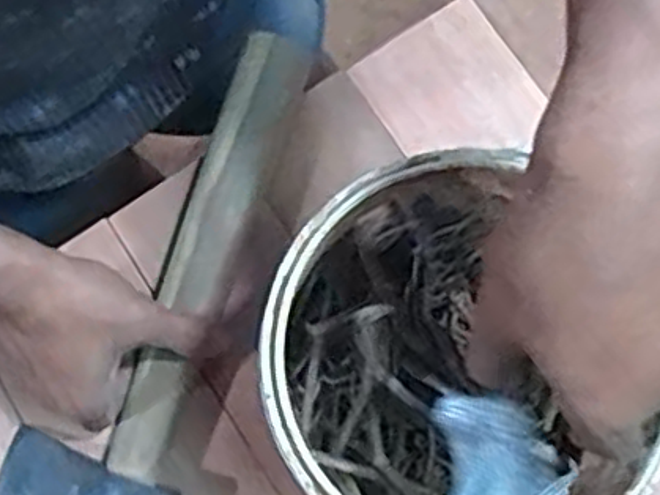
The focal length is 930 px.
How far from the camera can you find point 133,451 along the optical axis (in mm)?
548

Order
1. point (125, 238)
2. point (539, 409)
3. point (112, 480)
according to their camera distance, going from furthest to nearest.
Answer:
point (125, 238) → point (112, 480) → point (539, 409)

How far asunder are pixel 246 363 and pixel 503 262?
0.283m

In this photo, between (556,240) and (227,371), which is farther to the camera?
(227,371)

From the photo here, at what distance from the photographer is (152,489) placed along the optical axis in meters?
0.538

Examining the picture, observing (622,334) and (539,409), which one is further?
(539,409)

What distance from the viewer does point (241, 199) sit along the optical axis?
0.583 m

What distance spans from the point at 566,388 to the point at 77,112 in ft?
1.001

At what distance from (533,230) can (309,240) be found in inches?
5.00

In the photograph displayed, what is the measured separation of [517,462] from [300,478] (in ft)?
0.294

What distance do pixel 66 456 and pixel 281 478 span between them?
13.1cm

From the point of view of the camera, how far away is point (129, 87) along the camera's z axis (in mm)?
517

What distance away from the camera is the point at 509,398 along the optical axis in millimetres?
358

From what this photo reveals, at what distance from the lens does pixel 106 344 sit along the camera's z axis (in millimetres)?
498

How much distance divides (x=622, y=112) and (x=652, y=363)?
9.0 centimetres

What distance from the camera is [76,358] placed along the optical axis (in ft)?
1.623

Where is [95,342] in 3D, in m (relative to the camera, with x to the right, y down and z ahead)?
(-0.127, 0.052, 0.496)

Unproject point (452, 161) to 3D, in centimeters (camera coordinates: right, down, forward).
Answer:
(5.5, -3.9, 42.1)

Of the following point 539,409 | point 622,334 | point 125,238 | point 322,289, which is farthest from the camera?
point 125,238

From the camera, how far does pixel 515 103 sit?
0.624 meters

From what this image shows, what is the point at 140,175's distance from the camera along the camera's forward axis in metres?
0.950

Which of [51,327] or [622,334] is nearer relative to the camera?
[622,334]

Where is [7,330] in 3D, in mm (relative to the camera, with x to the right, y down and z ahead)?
(-173, 44, 488)
